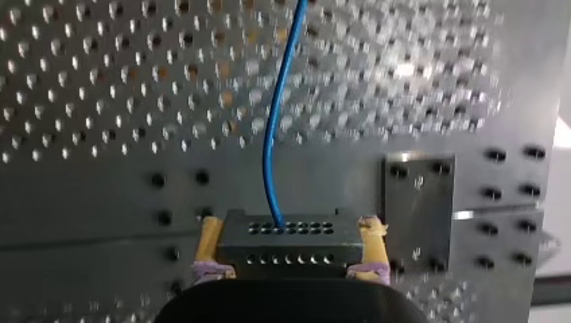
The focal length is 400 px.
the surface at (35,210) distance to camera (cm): 28.6
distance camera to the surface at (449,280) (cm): 32.4
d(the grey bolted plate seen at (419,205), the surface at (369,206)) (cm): 3.6
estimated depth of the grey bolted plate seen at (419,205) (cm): 30.0
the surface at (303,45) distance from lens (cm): 26.4
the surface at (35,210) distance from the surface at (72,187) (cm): 3.2
